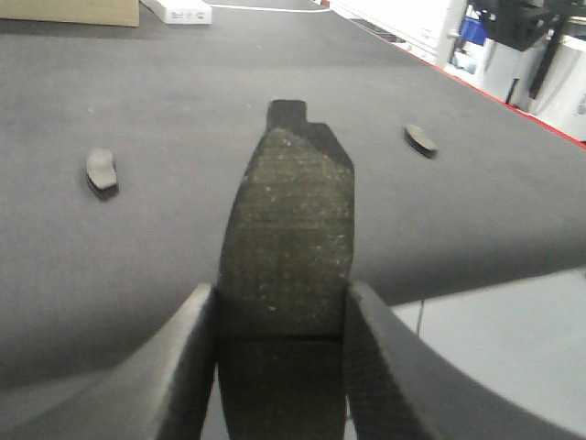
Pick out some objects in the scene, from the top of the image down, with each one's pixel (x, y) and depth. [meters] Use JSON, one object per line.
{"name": "small gray stone", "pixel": [415, 136], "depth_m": 0.825}
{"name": "small gray stone", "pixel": [100, 167], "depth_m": 0.599}

